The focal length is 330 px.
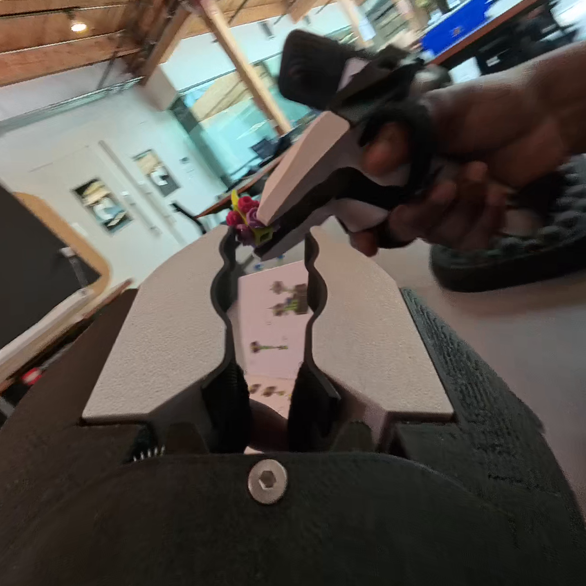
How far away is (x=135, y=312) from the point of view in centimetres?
8.4

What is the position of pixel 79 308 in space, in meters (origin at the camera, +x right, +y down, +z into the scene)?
(-0.350, 0.021, 0.521)

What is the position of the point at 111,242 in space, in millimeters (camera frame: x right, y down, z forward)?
(-2621, -750, 4510)

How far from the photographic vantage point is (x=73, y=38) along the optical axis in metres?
3.775

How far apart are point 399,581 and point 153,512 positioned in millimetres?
33

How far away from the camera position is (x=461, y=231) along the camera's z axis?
0.180m

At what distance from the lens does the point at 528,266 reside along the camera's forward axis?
0.758 ft

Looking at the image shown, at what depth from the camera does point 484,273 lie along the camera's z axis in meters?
0.248

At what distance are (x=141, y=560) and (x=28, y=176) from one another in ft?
17.379

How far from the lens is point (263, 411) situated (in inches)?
10.56

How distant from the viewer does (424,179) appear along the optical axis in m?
0.169

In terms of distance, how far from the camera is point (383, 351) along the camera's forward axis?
3.08 inches

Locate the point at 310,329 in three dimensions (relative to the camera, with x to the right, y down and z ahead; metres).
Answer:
(0.004, 0.008, 0.083)

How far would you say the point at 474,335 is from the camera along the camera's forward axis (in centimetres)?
23.0

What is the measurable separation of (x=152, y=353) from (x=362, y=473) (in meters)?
0.049

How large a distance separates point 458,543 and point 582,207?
0.272m
